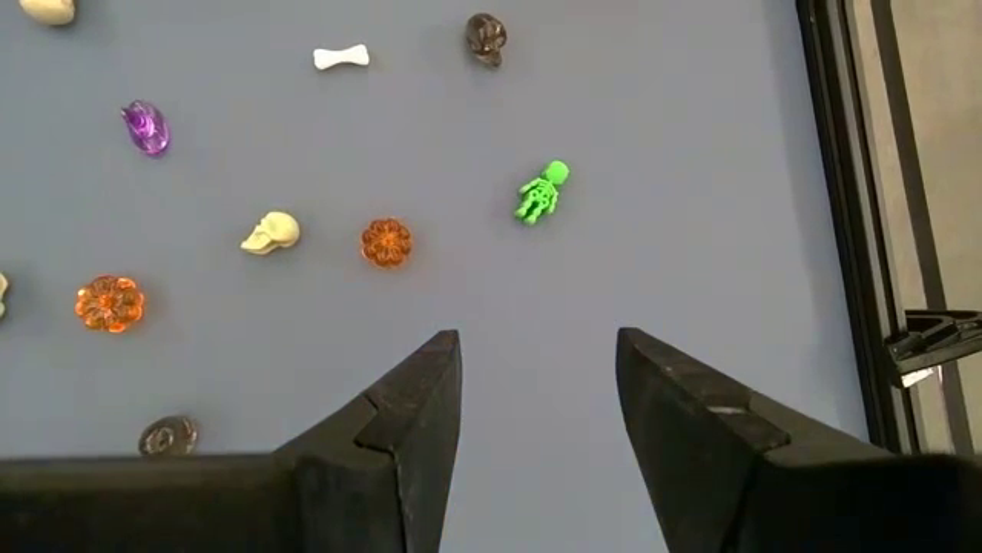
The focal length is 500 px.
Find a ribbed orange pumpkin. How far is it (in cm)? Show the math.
Location: (385, 243)
Endpoints: (361, 243), (411, 243)
Size in the image = 411 - 361 = 50 px
True size: about 2.3 cm
Depth = focal length * true size / size in the image = 500 * 2.3 / 50 = 23.0 cm
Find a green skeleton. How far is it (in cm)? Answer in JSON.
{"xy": [539, 194], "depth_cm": 24.7}
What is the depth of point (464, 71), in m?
0.251
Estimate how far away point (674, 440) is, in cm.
7.8
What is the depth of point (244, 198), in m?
0.223
